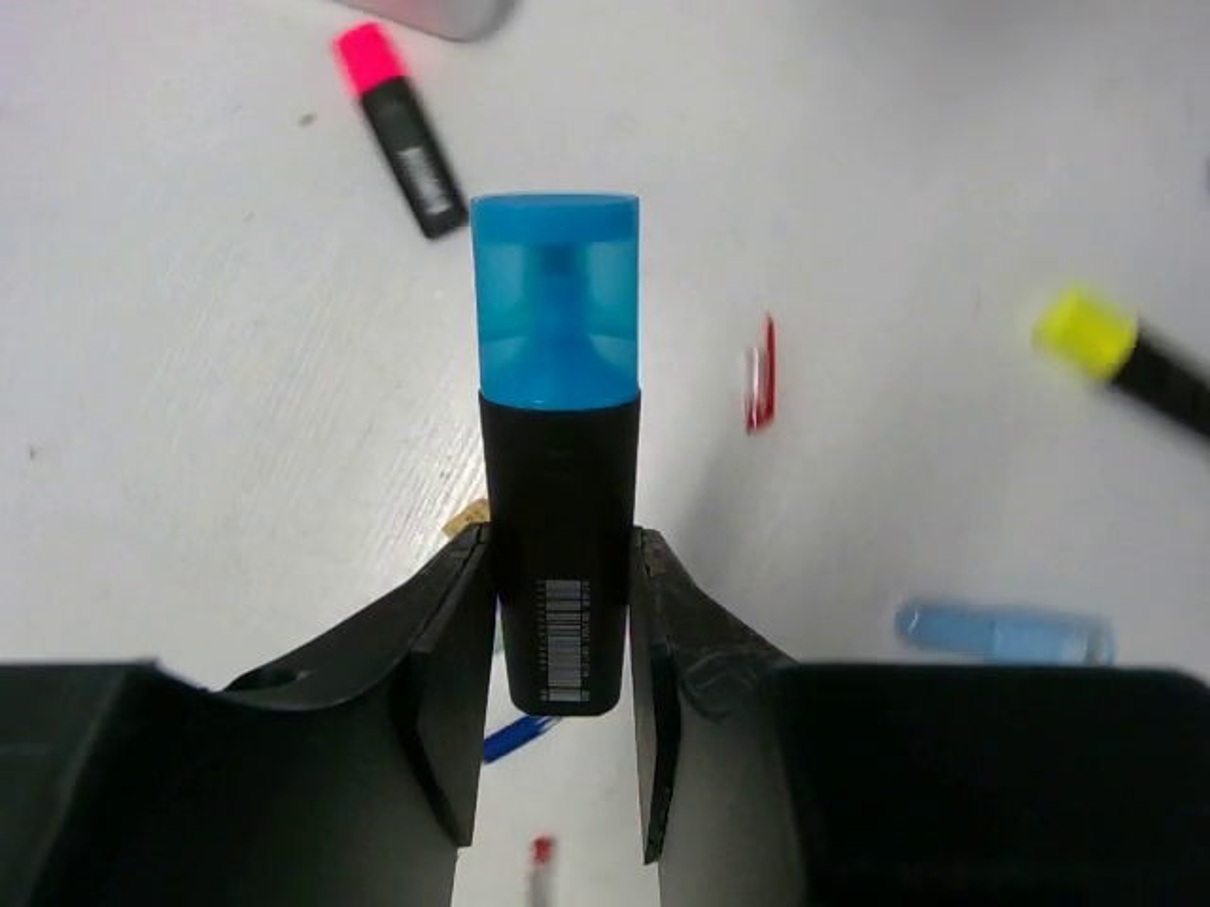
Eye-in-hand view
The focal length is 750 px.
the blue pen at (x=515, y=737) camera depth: 32.2 cm
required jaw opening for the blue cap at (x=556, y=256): 2.5 cm
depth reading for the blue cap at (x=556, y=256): 11.0 cm
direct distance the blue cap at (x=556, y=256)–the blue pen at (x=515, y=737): 26.2 cm
